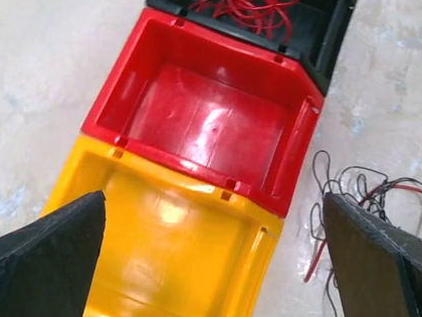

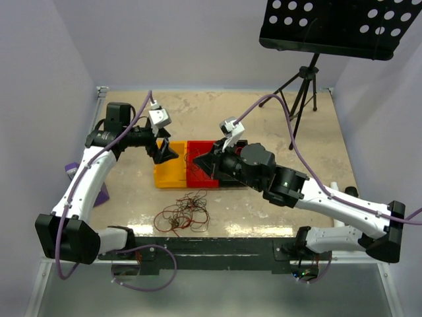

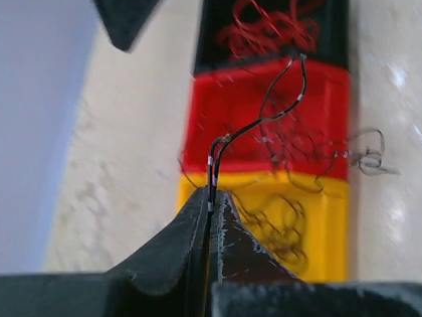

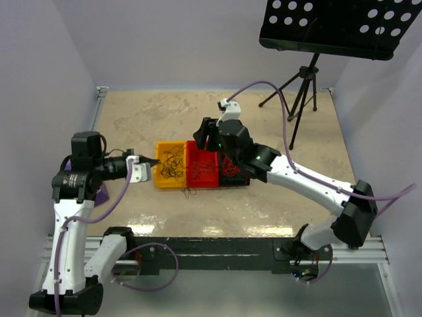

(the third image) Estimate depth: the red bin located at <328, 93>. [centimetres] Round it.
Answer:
approx. 41 centimeters
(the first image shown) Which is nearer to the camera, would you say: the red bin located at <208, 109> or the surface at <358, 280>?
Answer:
the surface at <358, 280>
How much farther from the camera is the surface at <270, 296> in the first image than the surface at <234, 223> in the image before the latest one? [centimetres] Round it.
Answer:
25 centimeters
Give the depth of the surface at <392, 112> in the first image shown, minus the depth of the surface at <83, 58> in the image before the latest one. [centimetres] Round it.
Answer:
-38 centimeters
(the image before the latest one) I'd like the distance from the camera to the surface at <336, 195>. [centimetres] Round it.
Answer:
approx. 38 centimeters
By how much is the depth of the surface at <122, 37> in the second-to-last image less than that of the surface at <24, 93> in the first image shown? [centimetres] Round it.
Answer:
16 centimeters
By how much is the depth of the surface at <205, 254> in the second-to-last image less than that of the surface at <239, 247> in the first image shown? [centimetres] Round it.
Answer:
27 centimeters
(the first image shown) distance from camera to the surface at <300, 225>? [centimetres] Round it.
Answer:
approx. 37 centimeters
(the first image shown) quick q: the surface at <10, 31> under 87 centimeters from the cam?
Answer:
yes
